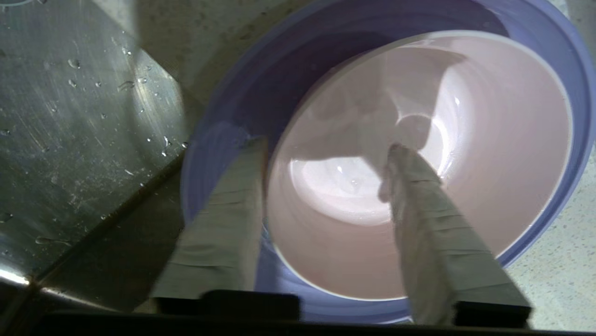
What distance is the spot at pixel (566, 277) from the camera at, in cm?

Around 24.0 cm.

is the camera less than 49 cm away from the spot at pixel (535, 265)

Yes.

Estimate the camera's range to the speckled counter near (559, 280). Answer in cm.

Around 24.2 cm.

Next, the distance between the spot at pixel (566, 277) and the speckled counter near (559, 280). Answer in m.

Around 0.006 m.

